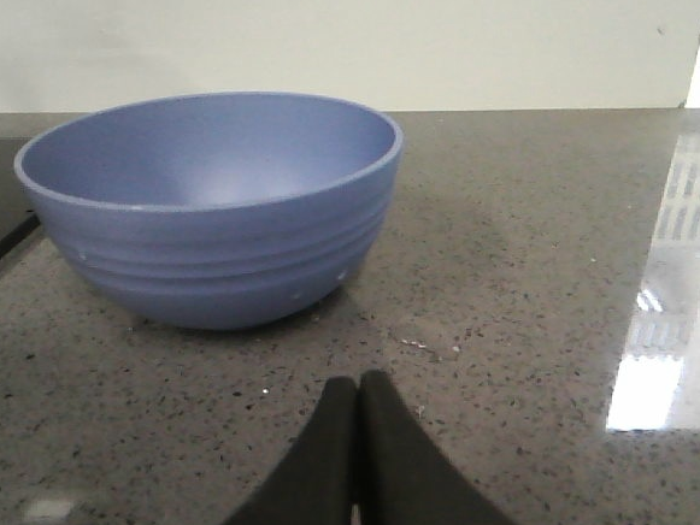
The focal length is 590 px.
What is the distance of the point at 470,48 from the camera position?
52.8cm

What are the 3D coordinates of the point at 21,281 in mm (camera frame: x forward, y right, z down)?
(292, -159, 9)

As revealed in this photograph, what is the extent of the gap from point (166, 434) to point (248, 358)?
45mm

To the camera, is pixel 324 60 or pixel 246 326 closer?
pixel 246 326

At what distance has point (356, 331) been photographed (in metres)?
0.247

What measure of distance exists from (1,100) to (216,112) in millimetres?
366

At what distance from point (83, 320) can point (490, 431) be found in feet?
0.582

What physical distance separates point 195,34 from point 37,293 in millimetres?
328

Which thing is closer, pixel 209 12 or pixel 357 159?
pixel 357 159

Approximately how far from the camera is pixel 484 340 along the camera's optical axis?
24.0 cm

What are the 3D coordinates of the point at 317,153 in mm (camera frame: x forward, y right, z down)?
(299, -16, -55)

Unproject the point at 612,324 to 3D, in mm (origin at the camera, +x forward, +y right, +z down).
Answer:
(248, 111, 26)

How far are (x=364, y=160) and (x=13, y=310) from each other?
172 millimetres

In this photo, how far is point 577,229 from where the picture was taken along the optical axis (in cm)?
32.8

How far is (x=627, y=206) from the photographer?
0.354m

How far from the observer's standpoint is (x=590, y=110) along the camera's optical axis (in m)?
0.536

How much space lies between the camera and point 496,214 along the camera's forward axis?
1.137 ft

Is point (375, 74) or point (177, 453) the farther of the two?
point (375, 74)

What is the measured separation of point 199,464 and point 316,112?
0.178 m

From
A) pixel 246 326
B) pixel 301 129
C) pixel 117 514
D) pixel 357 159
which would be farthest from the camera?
pixel 301 129

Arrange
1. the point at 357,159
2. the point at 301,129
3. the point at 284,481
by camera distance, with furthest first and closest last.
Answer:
the point at 301,129 → the point at 357,159 → the point at 284,481

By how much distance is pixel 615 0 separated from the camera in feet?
1.658

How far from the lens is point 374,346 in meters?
0.239
